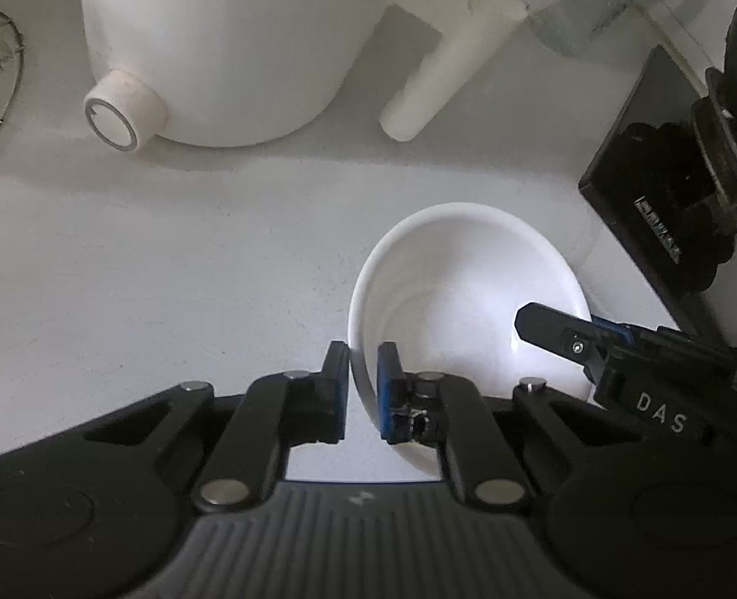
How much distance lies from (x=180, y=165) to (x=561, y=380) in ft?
0.708

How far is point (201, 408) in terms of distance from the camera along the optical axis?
3.53 inches

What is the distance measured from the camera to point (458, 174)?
0.988 feet

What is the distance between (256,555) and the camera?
2.03 inches

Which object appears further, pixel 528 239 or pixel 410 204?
pixel 410 204

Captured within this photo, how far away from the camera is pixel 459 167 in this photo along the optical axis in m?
0.303

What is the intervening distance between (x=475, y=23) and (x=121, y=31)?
0.152 metres

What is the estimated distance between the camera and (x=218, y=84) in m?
0.184

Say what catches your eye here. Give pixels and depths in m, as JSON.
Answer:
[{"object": "counter", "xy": [176, 252], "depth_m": 0.218}, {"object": "white bowl", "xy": [458, 282], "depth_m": 0.200}]

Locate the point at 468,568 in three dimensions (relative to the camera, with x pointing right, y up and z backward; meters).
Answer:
(0.012, -0.033, -0.050)

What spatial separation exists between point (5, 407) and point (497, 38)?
0.922ft

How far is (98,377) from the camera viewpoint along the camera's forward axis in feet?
0.619

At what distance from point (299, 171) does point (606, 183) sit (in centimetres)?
25.8

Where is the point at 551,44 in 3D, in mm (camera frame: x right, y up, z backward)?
(186, 251, -402)

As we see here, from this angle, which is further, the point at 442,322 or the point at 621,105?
the point at 621,105

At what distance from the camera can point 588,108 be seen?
1.294 ft

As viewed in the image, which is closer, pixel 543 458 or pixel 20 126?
pixel 543 458

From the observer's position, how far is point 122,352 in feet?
0.644
